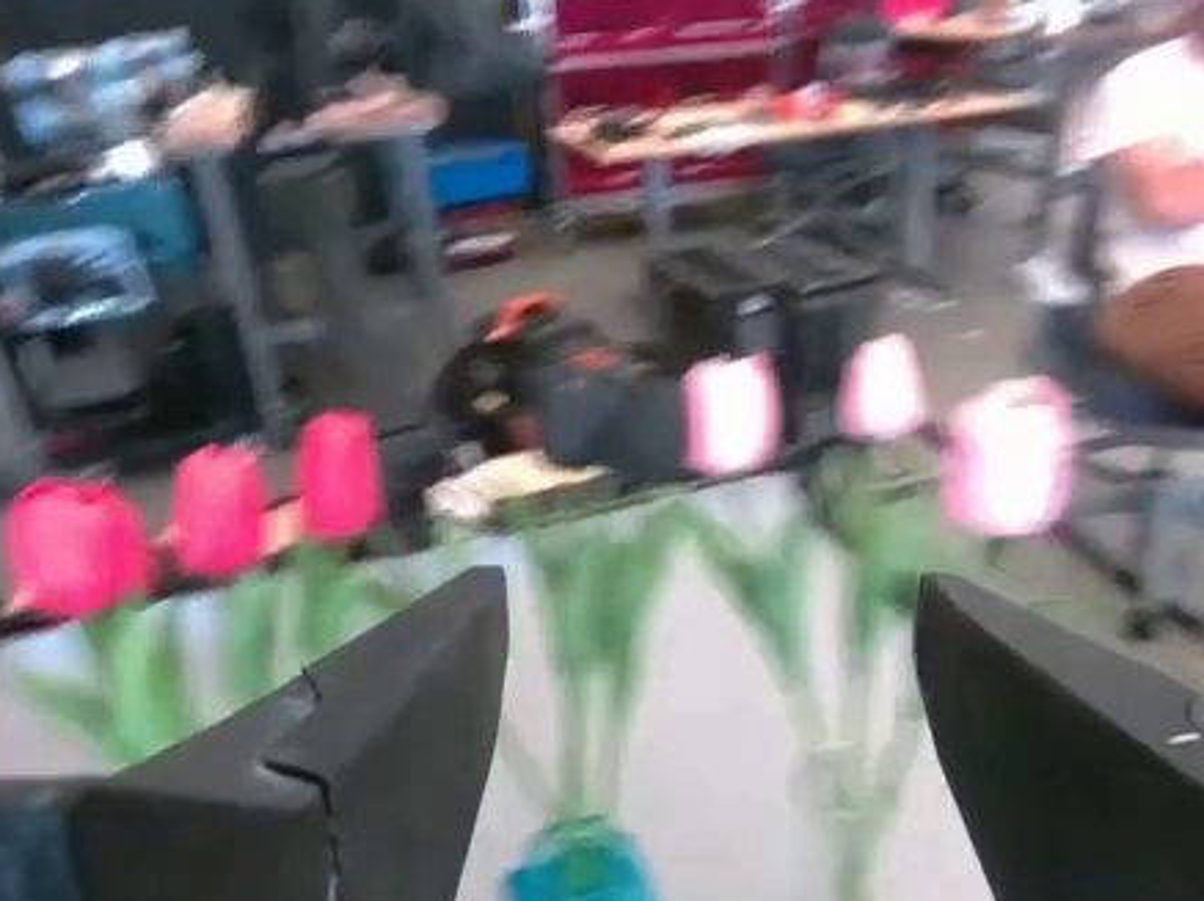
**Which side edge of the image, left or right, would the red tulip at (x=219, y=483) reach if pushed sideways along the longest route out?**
right

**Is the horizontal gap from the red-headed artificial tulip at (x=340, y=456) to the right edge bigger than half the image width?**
yes

